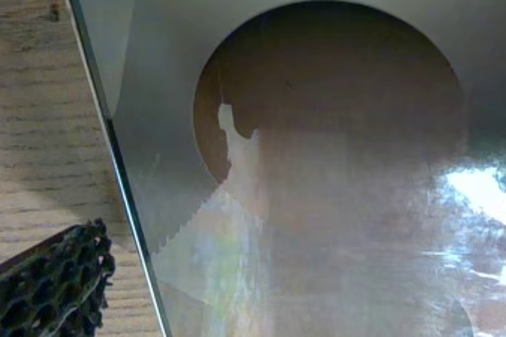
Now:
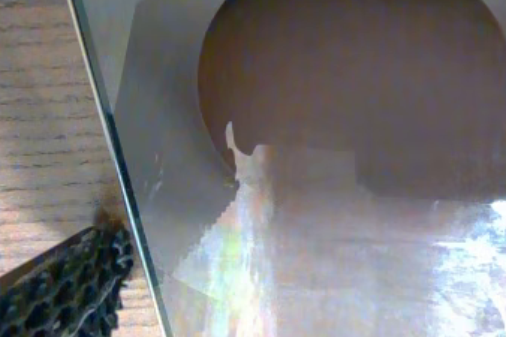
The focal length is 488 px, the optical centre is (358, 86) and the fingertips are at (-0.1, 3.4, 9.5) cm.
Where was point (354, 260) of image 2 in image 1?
[337, 267]
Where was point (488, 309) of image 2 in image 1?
[455, 309]
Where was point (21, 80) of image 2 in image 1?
[35, 114]
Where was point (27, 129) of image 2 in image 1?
[40, 157]
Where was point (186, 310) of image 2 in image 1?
[183, 316]
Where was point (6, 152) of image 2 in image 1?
[21, 177]
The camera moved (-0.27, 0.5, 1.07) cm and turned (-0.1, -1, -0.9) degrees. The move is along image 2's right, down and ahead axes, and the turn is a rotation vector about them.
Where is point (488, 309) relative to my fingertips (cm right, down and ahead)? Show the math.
In image 1: (455, 309)
Lens distortion: small
Without the rotation = (455, 309) rotated by (0.1, 1, 0.9) degrees = (460, 310)
Disparity in x = 460 - 488 = -28 px
Pixels from centre = 460 - 358 = 102 px
Depth = (focal length × move right - pixels from centre × move ahead) / disparity = (488 × (-0.27) - 102 × 1.07) / (-28) = (-131.76 - 109.14) / (-28) = -240.9 / (-28) = 8.6 cm
Right of the camera = (x - centre x) × depth / focal length = (488 - 358) × 8.6 / 488 = 2.3 cm
Down from the camera = (y - centre y) × depth / focal length = (309 - 86) × 8.6 / 488 = 3.9 cm
From the fingertips = (right, down, depth) - fingertips = (2.3, 3.9, 8.6) - (-0.1, 3.4, 9.5) = (2.4, 0.5, -0.9) cm
Would the fingertips close on that exact spot? maybe
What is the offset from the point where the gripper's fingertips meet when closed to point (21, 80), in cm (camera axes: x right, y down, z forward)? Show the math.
In image 1: (35, 114)
Lens distortion: small
Without the rotation = (35, 114) rotated by (0.1, 1, 0.9) degrees = (47, 108)
Disparity in y = 108 - 80 = 28 px
Pixels from centre = 108 - 86 = 22 px
Depth = (focal length × move down - pixels from centre × move ahead) / disparity = (488 × 0.5 - 22 × 1.07) / 28 = (244 - 23.54) / 28 = 220.46 / 28 = 7.9 cm
Right of the camera = (x - centre x) × depth / focal length = (21 - 358) × 7.9 / 488 = -5.5 cm
Down from the camera = (y - centre y) × depth / focal length = (80 - 86) × 7.9 / 488 = -0.1 cm
From the fingertips = (right, down, depth) - fingertips = (-5.5, -0.1, 7.9) - (-0.1, 3.4, 9.5) = (-5.4, -3.5, -1.6) cm
Would the fingertips close on that exact spot? no
